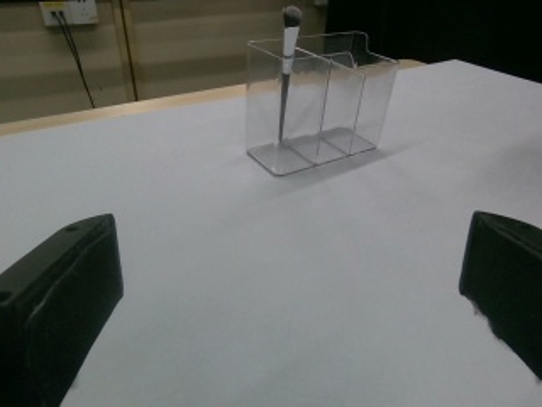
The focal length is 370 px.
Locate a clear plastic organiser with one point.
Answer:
(322, 97)

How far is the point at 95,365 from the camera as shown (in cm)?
17.4

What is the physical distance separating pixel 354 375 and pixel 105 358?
0.402 feet

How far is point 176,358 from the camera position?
180 millimetres

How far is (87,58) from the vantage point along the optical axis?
1.29 m

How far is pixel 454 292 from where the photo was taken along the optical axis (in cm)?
22.7

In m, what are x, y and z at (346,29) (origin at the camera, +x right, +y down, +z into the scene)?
(0.292, -0.677, 1.443)

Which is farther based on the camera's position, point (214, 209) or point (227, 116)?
point (227, 116)

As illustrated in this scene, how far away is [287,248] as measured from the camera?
0.822 feet

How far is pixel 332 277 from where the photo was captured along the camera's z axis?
0.23 meters

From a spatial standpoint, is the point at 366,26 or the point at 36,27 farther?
the point at 366,26

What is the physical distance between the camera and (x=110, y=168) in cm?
32.1

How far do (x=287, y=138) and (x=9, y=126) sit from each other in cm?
34.9

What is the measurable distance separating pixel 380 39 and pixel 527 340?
64.94 inches

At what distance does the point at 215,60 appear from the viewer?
1614mm

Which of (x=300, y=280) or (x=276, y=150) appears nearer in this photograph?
(x=300, y=280)

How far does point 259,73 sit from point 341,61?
10.3 centimetres

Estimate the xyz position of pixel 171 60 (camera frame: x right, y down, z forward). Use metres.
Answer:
(-0.409, -0.590, 1.494)
